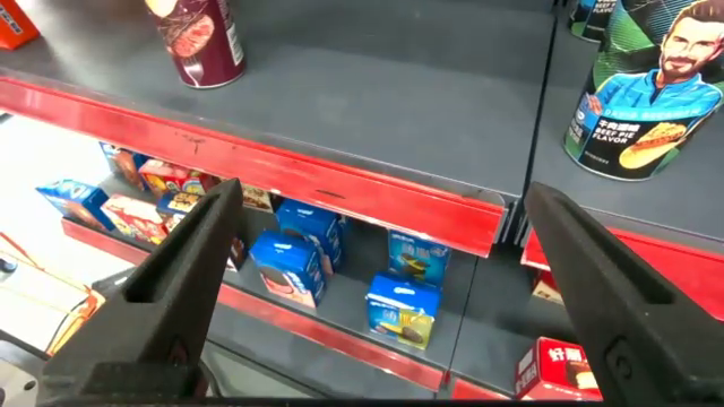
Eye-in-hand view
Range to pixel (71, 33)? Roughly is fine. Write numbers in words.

Forty-four centimetres.

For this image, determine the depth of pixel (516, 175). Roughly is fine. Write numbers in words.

Twenty-six centimetres.

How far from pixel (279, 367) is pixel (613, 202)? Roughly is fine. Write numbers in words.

Sixty-four centimetres.

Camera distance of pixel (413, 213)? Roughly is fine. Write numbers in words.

Twenty-seven centimetres.

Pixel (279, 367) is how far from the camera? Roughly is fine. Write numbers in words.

Seventy centimetres.

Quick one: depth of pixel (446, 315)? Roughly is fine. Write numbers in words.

Fifty-nine centimetres.

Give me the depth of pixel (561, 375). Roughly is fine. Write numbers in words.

Forty-three centimetres.

